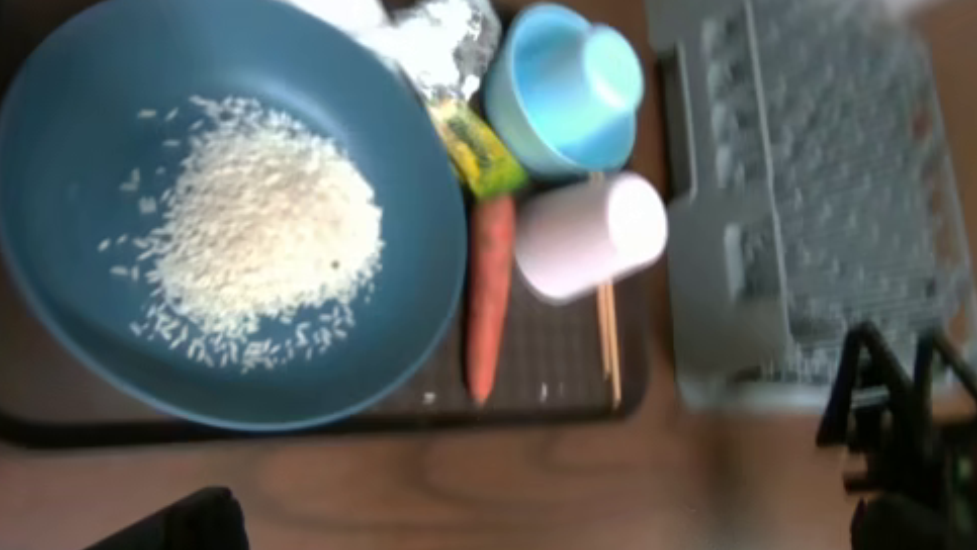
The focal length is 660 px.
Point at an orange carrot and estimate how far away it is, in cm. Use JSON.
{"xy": [492, 213], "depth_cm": 40.8}
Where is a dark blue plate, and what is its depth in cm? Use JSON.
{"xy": [168, 43], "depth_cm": 29.9}
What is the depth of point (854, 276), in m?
0.644
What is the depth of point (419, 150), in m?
0.360
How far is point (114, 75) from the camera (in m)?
0.285
